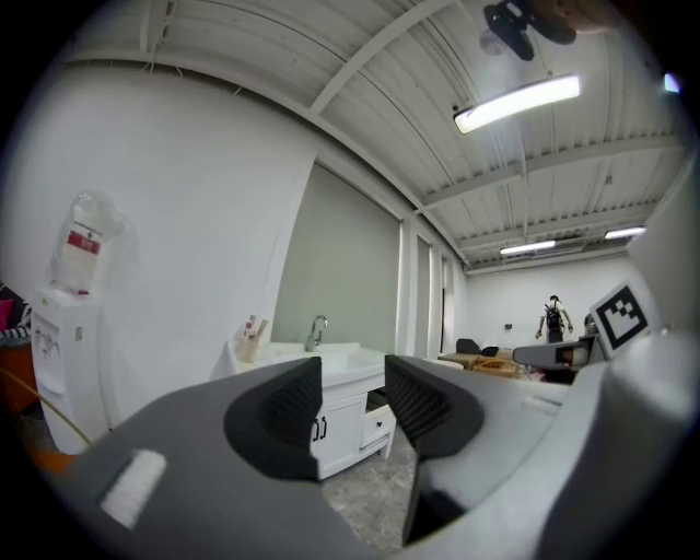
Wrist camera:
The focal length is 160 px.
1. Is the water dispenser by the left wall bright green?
No, the water dispenser by the left wall is white.
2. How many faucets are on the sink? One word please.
One
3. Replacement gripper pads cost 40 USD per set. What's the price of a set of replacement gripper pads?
A set of replacement gripper pads costs 40 USD.
4. Where along the depth axis is point x=493, y=271, counting from the camera (cm)?
Approximately 362.0 centimeters.
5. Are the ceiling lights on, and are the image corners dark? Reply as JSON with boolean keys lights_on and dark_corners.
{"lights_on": true, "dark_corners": true}
